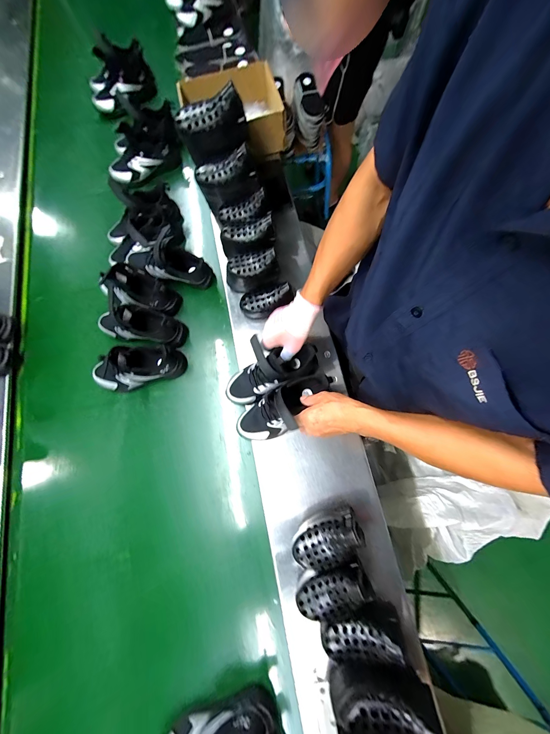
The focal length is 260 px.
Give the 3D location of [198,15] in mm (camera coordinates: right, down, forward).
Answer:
(-267, -1220, 897)

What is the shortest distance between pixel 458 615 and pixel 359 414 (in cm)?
136.8

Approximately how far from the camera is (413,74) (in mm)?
216

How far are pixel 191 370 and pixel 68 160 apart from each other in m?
0.781

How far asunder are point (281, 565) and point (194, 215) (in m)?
1.140

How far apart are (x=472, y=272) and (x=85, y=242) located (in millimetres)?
1022

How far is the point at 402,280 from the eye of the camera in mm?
268

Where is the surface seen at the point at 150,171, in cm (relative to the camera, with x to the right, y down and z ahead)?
(-38.3, -60.0, 79.2)

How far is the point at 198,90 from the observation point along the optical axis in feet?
2.497

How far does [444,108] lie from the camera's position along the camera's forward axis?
190 millimetres

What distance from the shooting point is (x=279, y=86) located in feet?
2.789

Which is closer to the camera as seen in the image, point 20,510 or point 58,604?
point 58,604

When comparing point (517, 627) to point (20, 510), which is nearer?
point (20, 510)

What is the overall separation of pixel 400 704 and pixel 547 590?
56.17 inches

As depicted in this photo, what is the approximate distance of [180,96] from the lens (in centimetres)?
74.0

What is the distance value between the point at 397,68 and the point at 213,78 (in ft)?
3.991

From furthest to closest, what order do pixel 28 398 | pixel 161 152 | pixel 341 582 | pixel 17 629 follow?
pixel 161 152 → pixel 28 398 → pixel 17 629 → pixel 341 582

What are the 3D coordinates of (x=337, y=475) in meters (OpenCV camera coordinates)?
(0.134, 0.233, 0.555)

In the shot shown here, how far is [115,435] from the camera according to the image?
63.4cm

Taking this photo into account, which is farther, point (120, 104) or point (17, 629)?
point (120, 104)

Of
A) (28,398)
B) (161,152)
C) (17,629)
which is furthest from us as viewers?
(161,152)

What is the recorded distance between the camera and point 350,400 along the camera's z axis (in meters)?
0.421

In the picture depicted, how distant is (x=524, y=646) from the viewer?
112.1 centimetres
